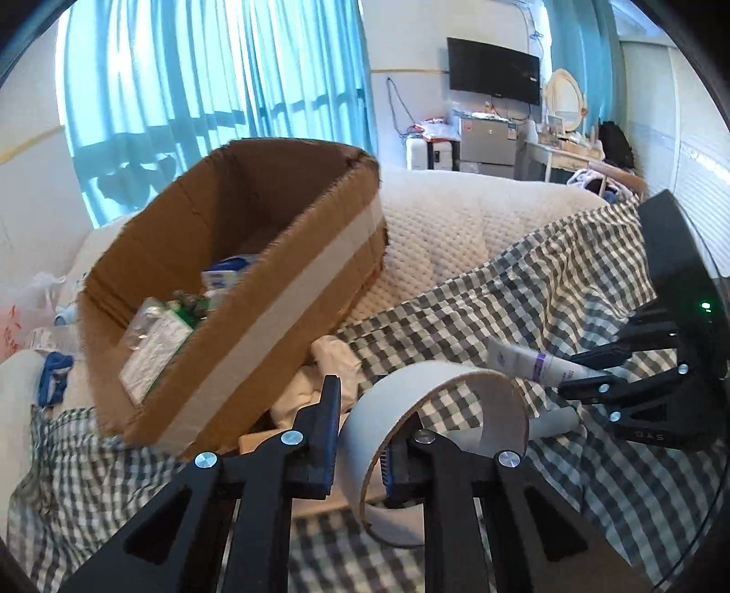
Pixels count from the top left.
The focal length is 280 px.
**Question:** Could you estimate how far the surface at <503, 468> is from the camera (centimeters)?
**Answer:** ~5.9 cm

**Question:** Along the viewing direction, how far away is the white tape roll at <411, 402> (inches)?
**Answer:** ~3.1 in

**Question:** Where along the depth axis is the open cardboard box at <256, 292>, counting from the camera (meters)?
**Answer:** ~0.151 m

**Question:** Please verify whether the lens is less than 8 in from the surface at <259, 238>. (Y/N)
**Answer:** N

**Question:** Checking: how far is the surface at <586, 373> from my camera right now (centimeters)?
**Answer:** ~14.6 cm

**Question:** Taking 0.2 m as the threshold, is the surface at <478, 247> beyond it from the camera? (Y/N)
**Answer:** Y

